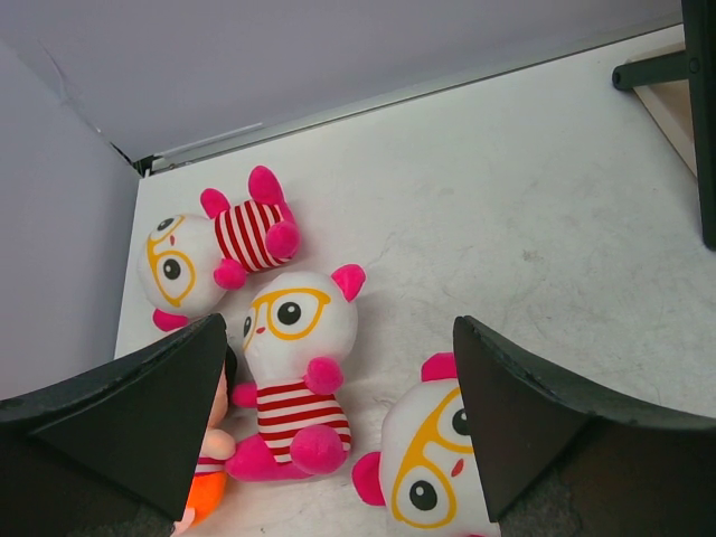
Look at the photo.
Input: Give the horizontal offset in the image from the fingertips to the striped doll @ (195, 257). In mm, please.
Output: 163 to the left
Input: How far forward of the tool tip is the striped doll @ (195, 257), along the tool axis in mm? Leave out the unit.
Output: 214
